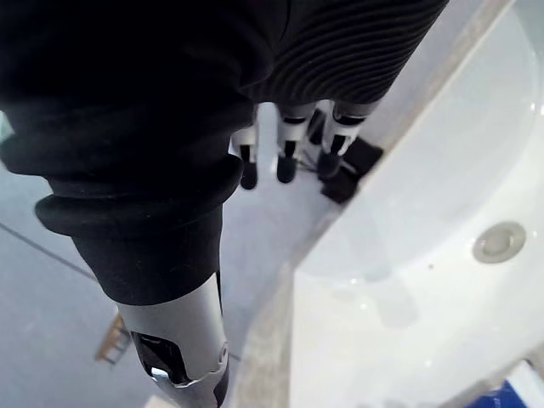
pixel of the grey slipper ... not in this picture
pixel (486, 130) z-depth ... 318 mm
drain position in the image ... (498, 241)
